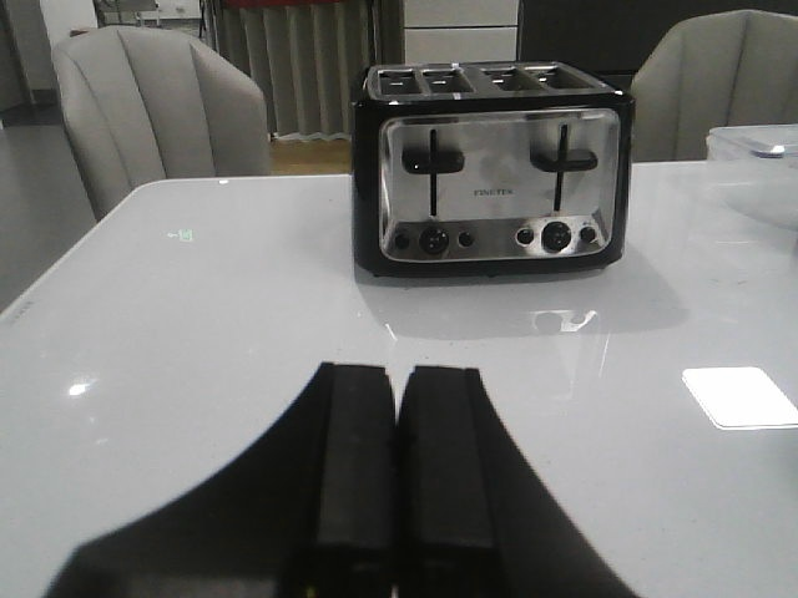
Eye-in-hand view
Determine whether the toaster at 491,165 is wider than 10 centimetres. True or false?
true
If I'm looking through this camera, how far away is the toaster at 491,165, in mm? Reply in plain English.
The toaster at 491,165 is at a depth of 548 millimetres.
